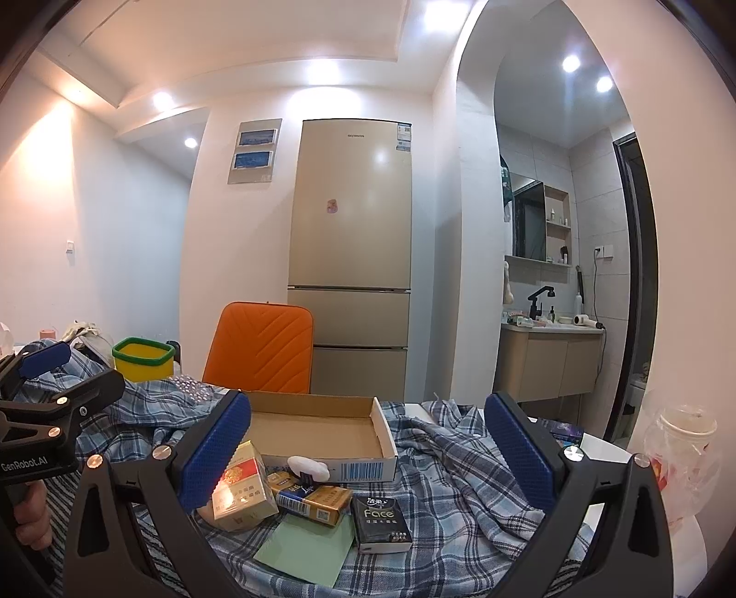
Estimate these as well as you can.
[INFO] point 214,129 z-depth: 1.55 m
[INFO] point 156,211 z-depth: 2.48 m
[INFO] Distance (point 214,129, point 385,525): 2.36 m
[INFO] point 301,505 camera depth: 0.21 m
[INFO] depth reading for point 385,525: 0.20 m
